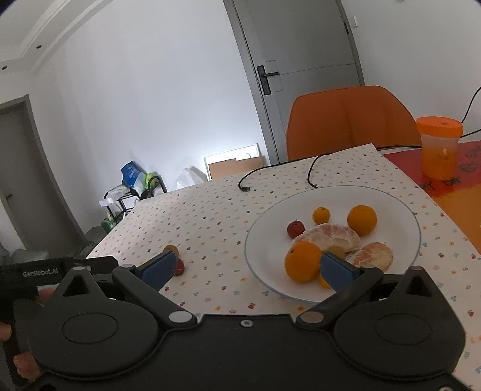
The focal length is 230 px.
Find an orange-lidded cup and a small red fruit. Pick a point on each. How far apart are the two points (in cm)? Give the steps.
Orange-lidded cup: pixel (435, 162), depth ≈ 30.7 cm
Small red fruit: pixel (296, 227), depth ≈ 29.0 cm
Offset in the image plane ≈ 30.5 cm
Depth offset = 30.7 - 29.0 = 1.7 cm
Straight-line distance = √(offset in the image plane² + depth offset²) = √(30.5² + 1.7²) = 30.5 cm
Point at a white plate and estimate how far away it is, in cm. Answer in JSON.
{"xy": [268, 242], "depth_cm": 28.4}
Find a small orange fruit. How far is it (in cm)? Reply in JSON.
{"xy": [303, 258], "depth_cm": 22.0}
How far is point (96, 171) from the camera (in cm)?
205.2
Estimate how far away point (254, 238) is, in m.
0.278
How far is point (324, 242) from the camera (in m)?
0.251
